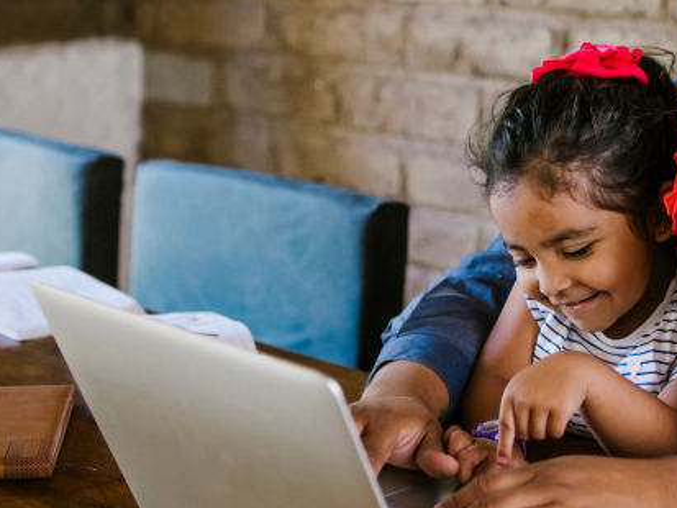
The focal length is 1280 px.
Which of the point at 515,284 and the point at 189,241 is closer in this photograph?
the point at 515,284

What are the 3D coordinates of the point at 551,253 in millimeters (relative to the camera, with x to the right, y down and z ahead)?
(207, -1, 1235)

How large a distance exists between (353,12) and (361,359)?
141 centimetres

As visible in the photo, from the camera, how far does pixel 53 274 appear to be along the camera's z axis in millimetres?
1787

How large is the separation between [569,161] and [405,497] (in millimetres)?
373

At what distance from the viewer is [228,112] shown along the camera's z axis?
10.8ft

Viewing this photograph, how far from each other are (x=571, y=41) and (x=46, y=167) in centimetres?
105

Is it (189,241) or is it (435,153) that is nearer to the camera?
(189,241)

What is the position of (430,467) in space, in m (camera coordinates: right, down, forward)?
(0.08, 0.18, 1.09)

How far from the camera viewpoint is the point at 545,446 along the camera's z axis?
119cm

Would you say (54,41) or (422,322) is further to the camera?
(54,41)

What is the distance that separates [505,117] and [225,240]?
68 centimetres

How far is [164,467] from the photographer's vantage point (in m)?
0.97

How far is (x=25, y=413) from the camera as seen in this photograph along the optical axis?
4.15ft

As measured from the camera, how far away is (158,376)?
2.90ft

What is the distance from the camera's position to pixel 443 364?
4.40ft

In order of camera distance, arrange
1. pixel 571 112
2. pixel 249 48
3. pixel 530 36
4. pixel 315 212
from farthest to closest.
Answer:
1. pixel 249 48
2. pixel 530 36
3. pixel 315 212
4. pixel 571 112

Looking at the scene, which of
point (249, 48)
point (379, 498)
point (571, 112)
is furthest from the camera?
point (249, 48)

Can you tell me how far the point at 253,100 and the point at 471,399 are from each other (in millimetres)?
1967

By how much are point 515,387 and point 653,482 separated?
15 cm

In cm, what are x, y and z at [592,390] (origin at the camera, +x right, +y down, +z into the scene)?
(21, 11, 105)

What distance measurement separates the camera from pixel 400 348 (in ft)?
4.46

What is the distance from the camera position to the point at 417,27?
2795mm
